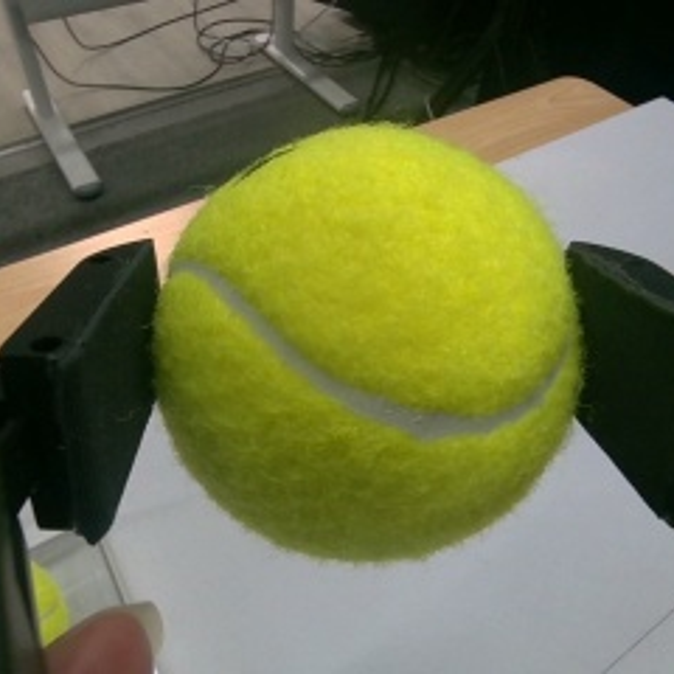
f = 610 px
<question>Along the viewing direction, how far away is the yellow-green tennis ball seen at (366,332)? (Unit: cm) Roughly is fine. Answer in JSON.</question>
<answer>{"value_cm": 8}</answer>
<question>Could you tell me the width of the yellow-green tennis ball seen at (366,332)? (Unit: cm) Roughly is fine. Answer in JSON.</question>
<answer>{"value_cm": 7}</answer>
